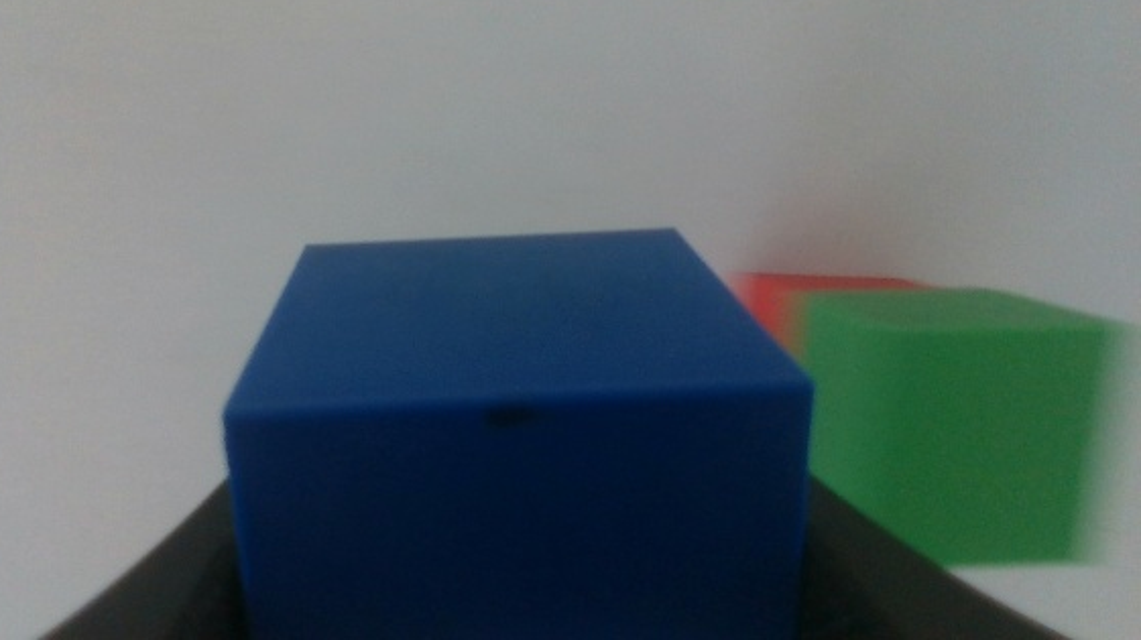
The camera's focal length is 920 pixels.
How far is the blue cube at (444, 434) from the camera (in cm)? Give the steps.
Real span ≈ 5.4 cm
Edges: (226, 434), (808, 434)
Span in pixels = 808 - 226 = 582 px
Distance = focal length * real span / span in pixels = 920 * 5.4 / 582 = 8.5 cm
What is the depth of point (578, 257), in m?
0.14
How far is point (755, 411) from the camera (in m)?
0.09
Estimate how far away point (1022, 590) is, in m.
0.29
